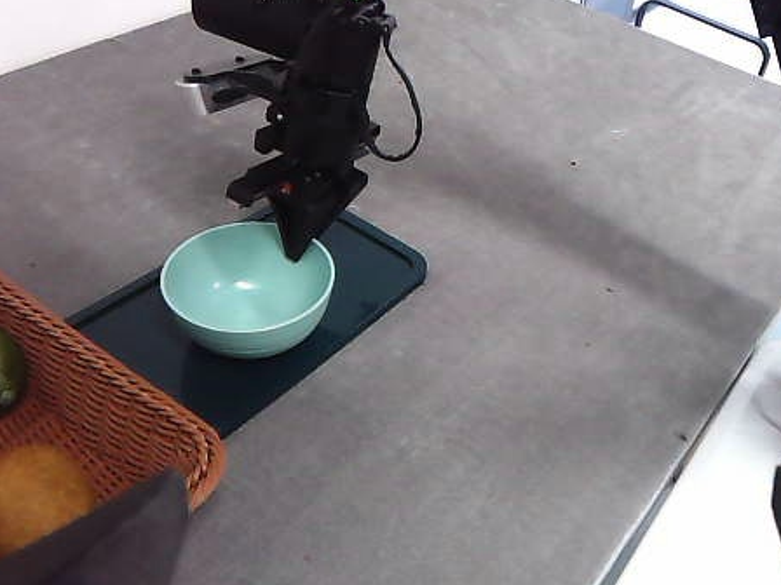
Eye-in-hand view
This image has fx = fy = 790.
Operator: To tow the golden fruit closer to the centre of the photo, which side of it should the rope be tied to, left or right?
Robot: Right.
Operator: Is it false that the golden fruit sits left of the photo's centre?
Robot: No.
